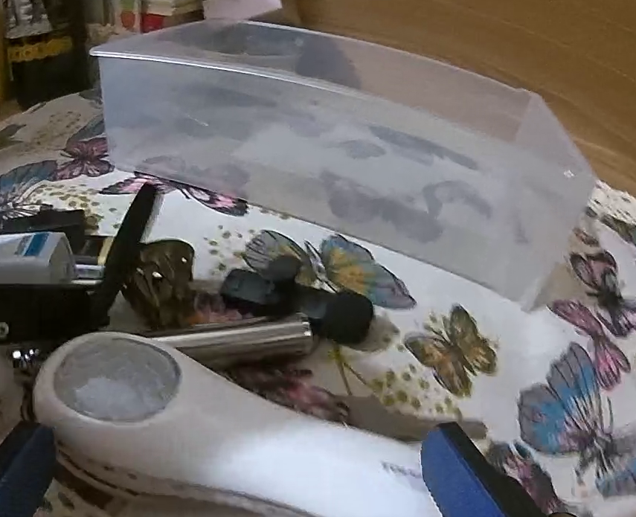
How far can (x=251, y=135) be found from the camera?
216 mm

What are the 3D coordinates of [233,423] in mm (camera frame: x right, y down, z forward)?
(-20, 40, 105)

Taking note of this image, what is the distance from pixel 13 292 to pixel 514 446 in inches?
6.95

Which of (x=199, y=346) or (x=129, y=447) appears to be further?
(x=199, y=346)

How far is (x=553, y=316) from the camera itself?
0.699 feet

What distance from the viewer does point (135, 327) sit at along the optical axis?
0.519 ft

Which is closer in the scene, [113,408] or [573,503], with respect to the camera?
[113,408]

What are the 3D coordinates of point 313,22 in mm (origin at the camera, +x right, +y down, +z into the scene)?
(4, -240, 425)

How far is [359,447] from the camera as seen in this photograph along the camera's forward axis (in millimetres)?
110

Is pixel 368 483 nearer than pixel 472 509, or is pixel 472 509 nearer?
pixel 472 509

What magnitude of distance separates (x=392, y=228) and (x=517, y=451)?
11.9 centimetres

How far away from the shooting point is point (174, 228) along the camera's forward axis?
21.5cm

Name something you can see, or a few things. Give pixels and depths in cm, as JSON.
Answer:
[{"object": "metal tube", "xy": [248, 335], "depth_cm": 15.4}]

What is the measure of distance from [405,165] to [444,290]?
0.198 ft

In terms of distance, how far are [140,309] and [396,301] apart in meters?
0.11

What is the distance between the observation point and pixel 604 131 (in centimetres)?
38.8

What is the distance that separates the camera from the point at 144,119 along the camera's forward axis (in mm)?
227

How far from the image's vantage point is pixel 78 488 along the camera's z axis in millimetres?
106
